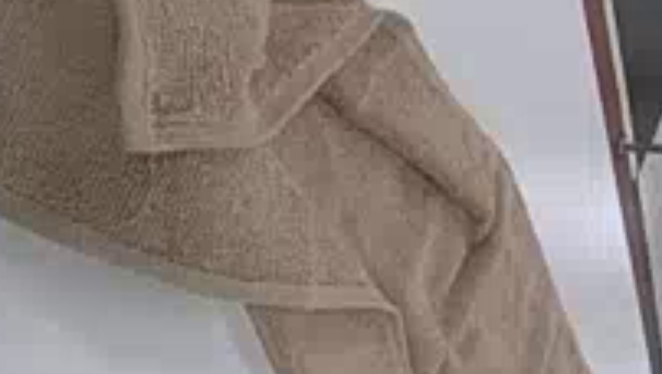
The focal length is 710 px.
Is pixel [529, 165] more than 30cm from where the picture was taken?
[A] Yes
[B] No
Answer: [A] Yes
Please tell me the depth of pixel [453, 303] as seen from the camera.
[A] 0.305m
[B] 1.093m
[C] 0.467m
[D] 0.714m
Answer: [C] 0.467m
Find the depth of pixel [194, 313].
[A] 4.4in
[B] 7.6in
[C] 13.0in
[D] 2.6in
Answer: [C] 13.0in
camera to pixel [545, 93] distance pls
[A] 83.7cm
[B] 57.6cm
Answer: [B] 57.6cm
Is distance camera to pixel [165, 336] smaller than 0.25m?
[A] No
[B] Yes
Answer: [A] No
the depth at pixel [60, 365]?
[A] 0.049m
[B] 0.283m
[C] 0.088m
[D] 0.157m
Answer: [B] 0.283m
